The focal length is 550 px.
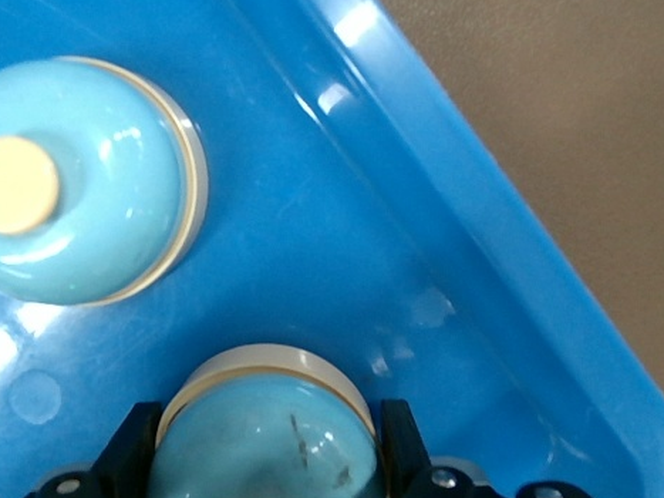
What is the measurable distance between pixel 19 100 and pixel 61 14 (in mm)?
49

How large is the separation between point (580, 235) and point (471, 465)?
7.0 centimetres

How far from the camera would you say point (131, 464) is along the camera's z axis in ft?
0.417

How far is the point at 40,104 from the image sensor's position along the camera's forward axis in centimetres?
10.6

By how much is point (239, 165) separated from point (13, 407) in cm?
9.7

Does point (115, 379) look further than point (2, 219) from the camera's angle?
Yes

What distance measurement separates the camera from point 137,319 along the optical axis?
155mm

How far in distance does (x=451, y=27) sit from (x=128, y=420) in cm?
13.5

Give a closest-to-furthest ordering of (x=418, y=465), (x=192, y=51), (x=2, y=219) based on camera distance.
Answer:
(x=2, y=219) < (x=418, y=465) < (x=192, y=51)

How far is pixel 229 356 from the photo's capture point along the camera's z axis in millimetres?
150

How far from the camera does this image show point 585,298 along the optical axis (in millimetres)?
127

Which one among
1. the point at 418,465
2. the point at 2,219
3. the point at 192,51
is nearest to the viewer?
the point at 2,219

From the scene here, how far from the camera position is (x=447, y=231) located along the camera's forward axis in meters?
0.136

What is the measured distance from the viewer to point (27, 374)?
0.156m

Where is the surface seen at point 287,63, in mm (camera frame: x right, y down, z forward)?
(-12, -50, 145)

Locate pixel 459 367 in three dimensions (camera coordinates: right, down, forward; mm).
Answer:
(36, 34, 160)

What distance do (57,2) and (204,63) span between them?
0.042m

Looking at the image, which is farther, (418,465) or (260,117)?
(260,117)

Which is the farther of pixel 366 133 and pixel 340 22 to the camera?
pixel 366 133

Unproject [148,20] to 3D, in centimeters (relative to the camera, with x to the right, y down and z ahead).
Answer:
(-4.9, -6.1, 14.1)

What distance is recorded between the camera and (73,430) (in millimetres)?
159

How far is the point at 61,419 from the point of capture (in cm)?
15.9

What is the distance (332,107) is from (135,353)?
89mm
